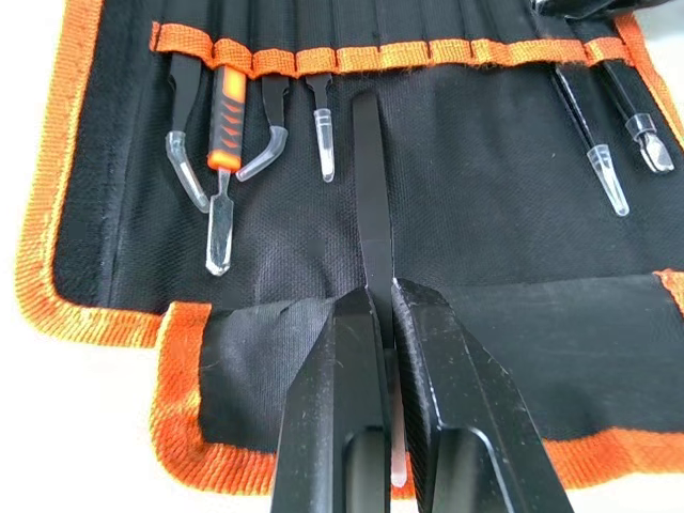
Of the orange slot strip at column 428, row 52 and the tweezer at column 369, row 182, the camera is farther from the orange slot strip.
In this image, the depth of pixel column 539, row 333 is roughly 9.7 cm.
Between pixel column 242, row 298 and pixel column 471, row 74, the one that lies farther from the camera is pixel column 471, row 74.
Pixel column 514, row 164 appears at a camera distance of 13.6 cm.
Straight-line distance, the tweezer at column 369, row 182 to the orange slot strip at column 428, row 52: 6.3 cm.
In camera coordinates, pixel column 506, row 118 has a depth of 14.2 cm.
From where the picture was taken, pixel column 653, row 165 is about 13.4 cm away.
